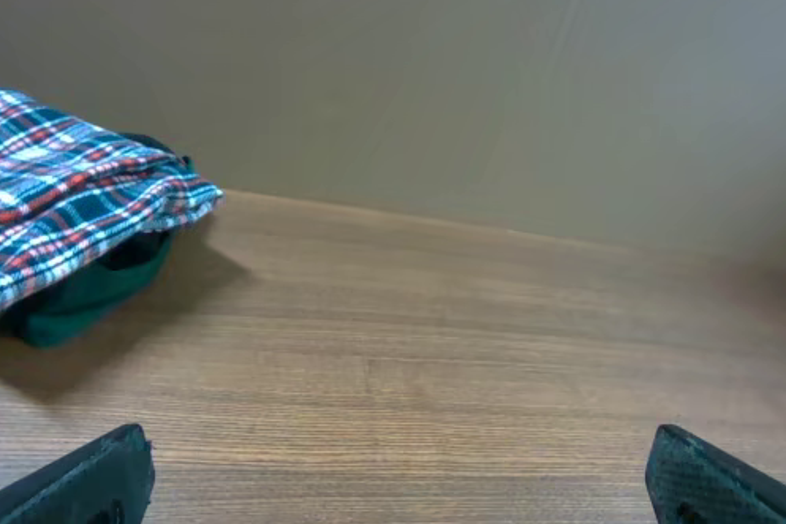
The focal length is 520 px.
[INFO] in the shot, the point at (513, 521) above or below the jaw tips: below
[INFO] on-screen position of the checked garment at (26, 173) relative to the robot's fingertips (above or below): above
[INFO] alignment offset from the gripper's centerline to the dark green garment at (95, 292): left: 8.2 inches; down: 3.7 inches
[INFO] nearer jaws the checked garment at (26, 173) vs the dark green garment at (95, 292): the dark green garment
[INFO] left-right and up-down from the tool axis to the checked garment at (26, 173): left: 11.1 inches; down: 1.2 inches
